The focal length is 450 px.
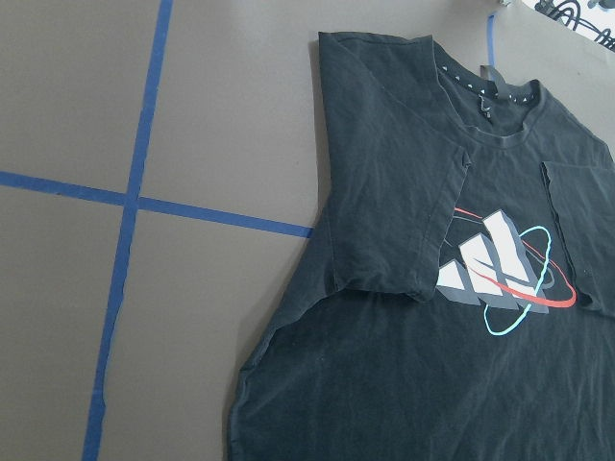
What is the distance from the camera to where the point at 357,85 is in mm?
457

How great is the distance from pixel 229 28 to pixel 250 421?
1.115ft

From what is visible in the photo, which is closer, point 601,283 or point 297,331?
point 297,331

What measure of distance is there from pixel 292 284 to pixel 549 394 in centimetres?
31.6

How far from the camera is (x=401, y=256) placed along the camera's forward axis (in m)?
0.42

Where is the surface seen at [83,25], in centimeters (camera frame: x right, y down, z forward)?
(-17.8, -16.5, 35.2)

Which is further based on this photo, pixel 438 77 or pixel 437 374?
pixel 438 77

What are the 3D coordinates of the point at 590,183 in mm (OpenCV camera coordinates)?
(378, -66, 597)

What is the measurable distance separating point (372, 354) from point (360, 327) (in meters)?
0.03

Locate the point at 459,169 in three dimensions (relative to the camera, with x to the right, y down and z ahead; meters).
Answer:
(0.169, -0.071, 0.498)

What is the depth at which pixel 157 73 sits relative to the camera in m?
0.37

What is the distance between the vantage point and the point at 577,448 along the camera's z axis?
1.550ft

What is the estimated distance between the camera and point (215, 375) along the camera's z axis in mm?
333

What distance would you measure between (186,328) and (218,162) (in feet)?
0.45

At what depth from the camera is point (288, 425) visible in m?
0.34

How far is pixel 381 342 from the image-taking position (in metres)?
0.40

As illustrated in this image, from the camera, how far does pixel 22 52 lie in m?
0.33

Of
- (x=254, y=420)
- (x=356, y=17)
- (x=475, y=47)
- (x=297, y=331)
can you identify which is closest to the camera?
(x=254, y=420)

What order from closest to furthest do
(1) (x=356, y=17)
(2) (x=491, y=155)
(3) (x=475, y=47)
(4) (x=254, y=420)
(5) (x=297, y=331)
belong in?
(4) (x=254, y=420) < (5) (x=297, y=331) < (1) (x=356, y=17) < (2) (x=491, y=155) < (3) (x=475, y=47)

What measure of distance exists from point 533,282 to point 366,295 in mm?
223

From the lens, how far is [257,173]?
38.9 cm

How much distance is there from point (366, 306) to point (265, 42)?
266 mm

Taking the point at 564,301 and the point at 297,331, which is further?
the point at 564,301
